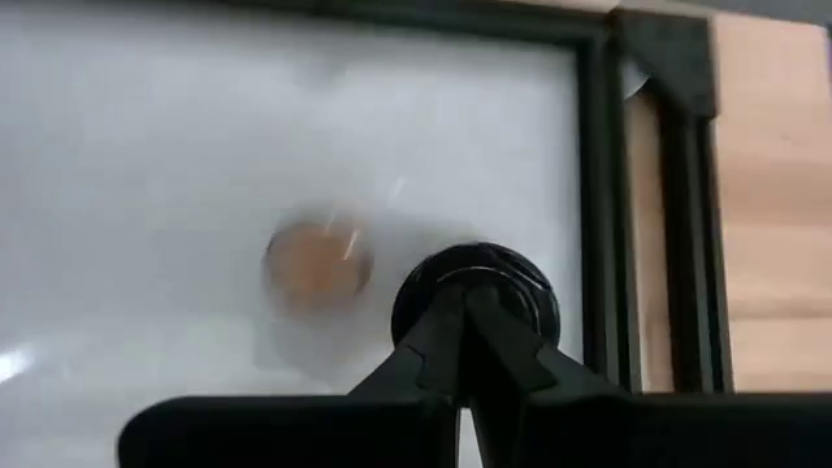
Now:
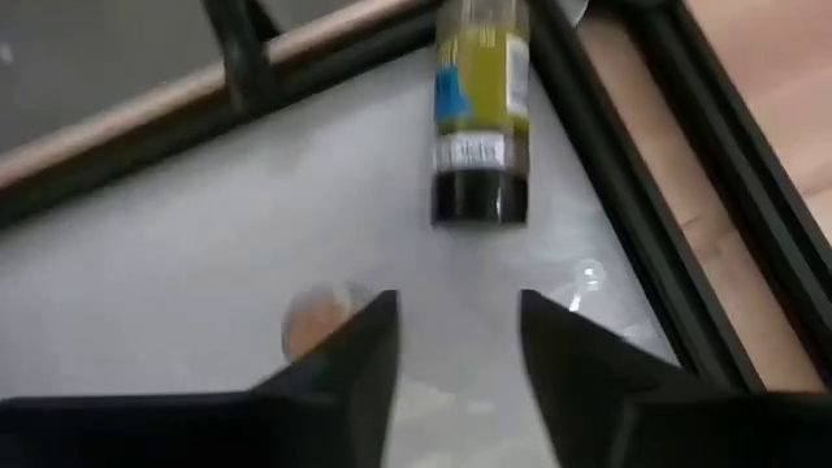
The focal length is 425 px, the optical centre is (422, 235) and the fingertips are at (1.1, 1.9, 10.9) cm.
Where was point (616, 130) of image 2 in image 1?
[623, 197]
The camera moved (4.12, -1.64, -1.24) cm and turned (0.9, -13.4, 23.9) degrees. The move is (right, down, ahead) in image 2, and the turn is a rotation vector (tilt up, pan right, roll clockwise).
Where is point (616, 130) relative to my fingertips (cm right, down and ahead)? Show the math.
In image 1: (623, 197)
Lens distortion: small
With the camera's turn undone = (623, 197) rotated by (-0.9, 13.4, -23.9) degrees = (720, 87)
Shift in x = 720 − 616 = 104 px
Pixels from centre = 720 − 422 = 298 px
Depth = (focal length × move right − pixels from centre × move ahead) ÷ shift = (425 × 4.12 − 298 × (-1.24)) ÷ 104 = (1751 − (-369.52)) ÷ 104 = 2120.52 ÷ 104 = 20.4 cm
Right of the camera = (x − centre x) × depth ÷ focal length = (616 − 422) × 20.4 ÷ 425 = 9.3 cm
Down from the camera = (y − centre y) × depth ÷ focal length = (130 − 235) × 20.4 ÷ 425 = -5.0 cm
From the fingertips = (right, down, depth) − fingertips = (9.3, -5.0, 20.4) − (1.1, 1.9, 10.9) = (8.2, -6.9, 9.5) cm
Between the fingers? no
